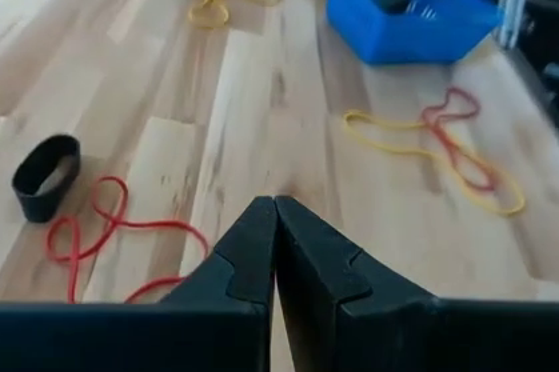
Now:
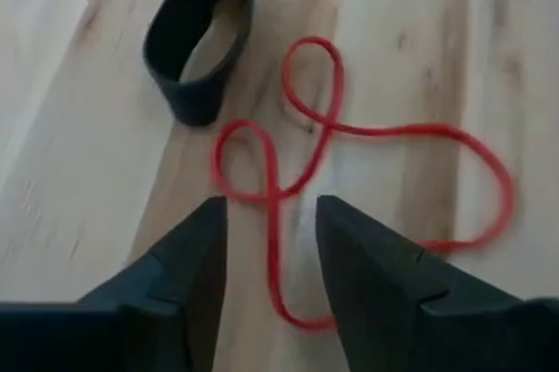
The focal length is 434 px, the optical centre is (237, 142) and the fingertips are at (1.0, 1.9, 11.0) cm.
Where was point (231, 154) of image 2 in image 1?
[58, 237]
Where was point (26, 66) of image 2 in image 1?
out of view
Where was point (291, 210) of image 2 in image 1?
[85, 265]
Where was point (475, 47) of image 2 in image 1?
[201, 182]
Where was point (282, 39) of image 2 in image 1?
[95, 178]
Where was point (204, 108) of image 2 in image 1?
[45, 212]
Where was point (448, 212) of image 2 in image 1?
[177, 264]
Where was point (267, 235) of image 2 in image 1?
[70, 278]
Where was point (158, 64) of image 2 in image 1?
[21, 187]
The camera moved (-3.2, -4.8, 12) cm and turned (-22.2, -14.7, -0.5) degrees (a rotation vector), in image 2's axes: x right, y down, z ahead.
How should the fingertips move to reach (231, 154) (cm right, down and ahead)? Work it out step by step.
In image 1: (58, 237)
Lens distortion: small
With the camera's turn undone = (58, 237) rotated by (22.2, 14.7, 0.5) degrees = (180, 64)
Parallax in y = 64 - 154 = -90 px
Pixels from centre = 64 - 142 = -78 px
Depth = (focal length × move down - pixels from centre × move ahead) / parallax = (434 × (-4.8) - (-78) × 12) / (-90) = (-2083.2 - (-936)) / (-90) = -1147.2 / (-90) = 12.7 cm
Right of the camera = (x - centre x) × depth / focal length = (231 - 237) × 12.7 / 434 = -0.2 cm
Down from the camera = (y - centre y) × depth / focal length = (154 - 142) × 12.7 / 434 = 0.4 cm
From the fingertips = (right, down, depth) - fingertips = (-0.2, 0.4, 12.7) - (1.0, 1.9, 11.0) = (-1.2, -1.5, 1.7) cm
Between the fingers? no
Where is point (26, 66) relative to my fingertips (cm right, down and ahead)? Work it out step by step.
In image 1: out of view, so can't triangulate
Estimated depth ≈ 14.5 cm
Right of the camera = (x - centre x) × depth / focal length = (26 - 237) × 14.5 / 434 = -7.0 cm
Down from the camera = (y - centre y) × depth / focal length = (66 - 142) × 14.5 / 434 = -2.5 cm
From the fingertips = (right, down, depth) - fingertips = (-7.0, -2.5, 14.5) - (1.0, 1.9, 11.0) = (-8.0, -4.4, 3.5) cm
Between the fingers? no
